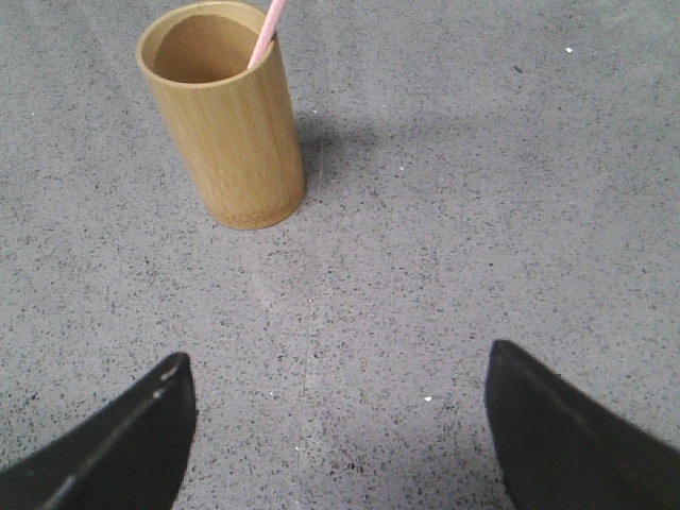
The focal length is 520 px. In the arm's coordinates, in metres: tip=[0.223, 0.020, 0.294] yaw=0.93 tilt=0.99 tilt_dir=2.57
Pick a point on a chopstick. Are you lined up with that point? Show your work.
Chopstick: at (267, 31)
Where the gripper would land if lowered straight down: below the picture
Error right in the picture ≈ -0.045 m
Error up in the picture ≈ 0.217 m
Picture right, in the arm's axes = (cos(yaw), sin(yaw)) = (cos(0.93), sin(0.93)) = (0.598, 0.802)
Picture up, in the arm's axes = (-sin(yaw), cos(yaw)) = (-0.802, 0.598)
Move = error right × picture right + error up × picture up = -0.045 × (0.598, 0.802) + 0.217 × (-0.802, 0.598) = (-0.201, 0.094) m
Target = tip + move = (0.223, 0.020) + (-0.201, 0.094) = (0.022, 0.114) m
Length of the move = √((-0.201)² + 0.094²) = 0.222 m
Lined up (within 0.02 m)? 0.222 ≥ 0.02, so no
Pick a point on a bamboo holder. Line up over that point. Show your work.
Bamboo holder: at (225, 122)
Where the gripper would land if lowered straight down: below the picture
Error right in the picture ≈ -0.074 m
Error up in the picture ≈ 0.185 m
Picture right, in the arm's axes = (cos(yaw), sin(yaw)) = (cos(0.93), sin(0.93)) = (0.598, 0.802)
Picture up, in the arm's axes = (-sin(yaw), cos(yaw)) = (-0.802, 0.598)
Move = error right × picture right + error up × picture up = -0.074 × (0.598, 0.802) + 0.185 × (-0.802, 0.598) = (-0.193, 0.051) m
Target = tip + move = (0.223, 0.020) + (-0.193, 0.051) = (0.030, 0.071) m
Length of the move = √((-0.193)² + 0.051²) = 0.200 m
Lined up to begin with (within 0.02 m)? 0.200 ≥ 0.02, so no
